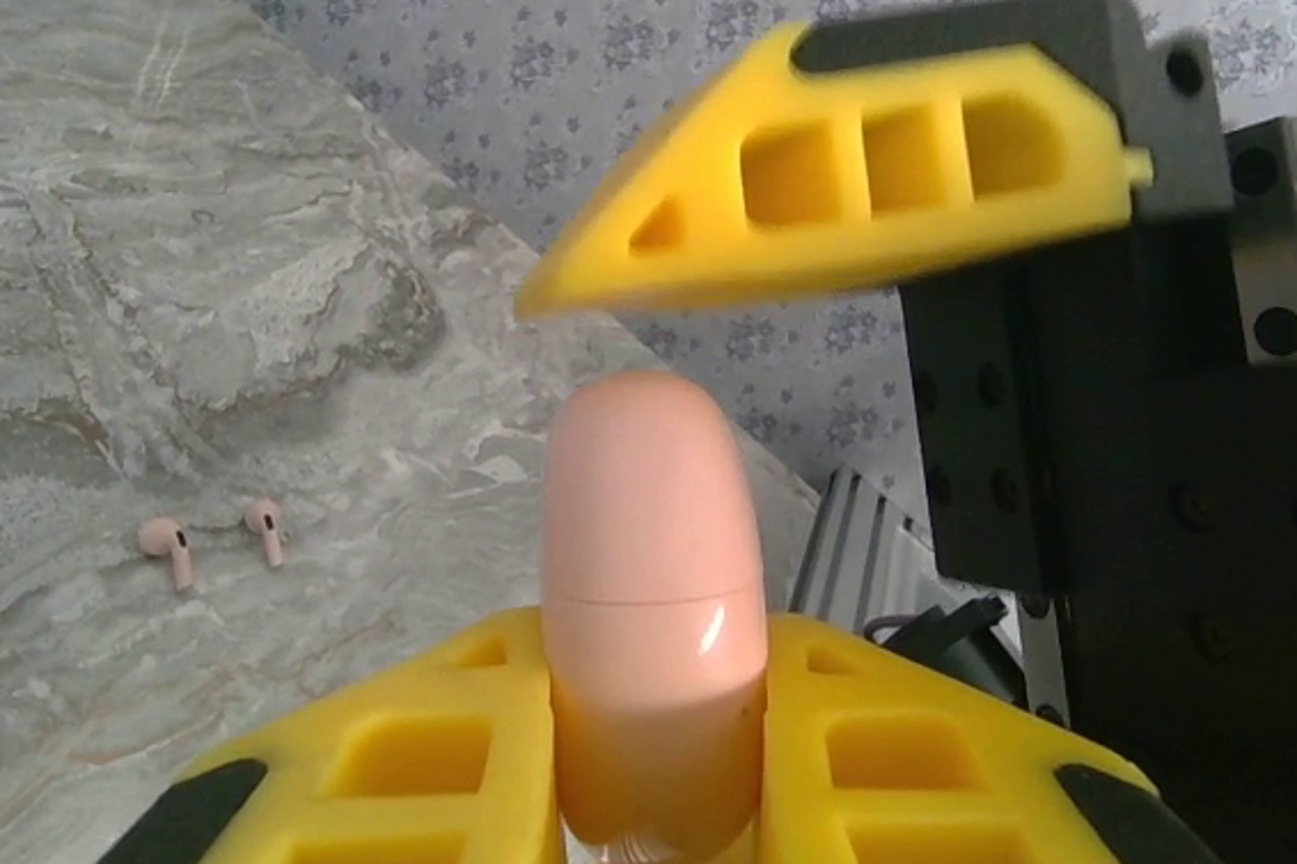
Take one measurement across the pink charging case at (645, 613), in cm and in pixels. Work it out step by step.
Actual size ≈ 1.9 cm
Opposite edges: (544, 613), (764, 613)
Size in pixels = 764 - 544 = 220 px
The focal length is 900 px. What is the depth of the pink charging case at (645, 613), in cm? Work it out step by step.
Distance = focal length · actual size / size in pixels = 900 · 1.9 / 220 = 7.8 cm
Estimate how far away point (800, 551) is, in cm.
65.9
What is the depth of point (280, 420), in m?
0.464
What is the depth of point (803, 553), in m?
0.658
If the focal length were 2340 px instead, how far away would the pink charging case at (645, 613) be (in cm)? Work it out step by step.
Distance = focal length · actual size / size in pixels = 2340 · 1.9 / 220 = 20.2 cm
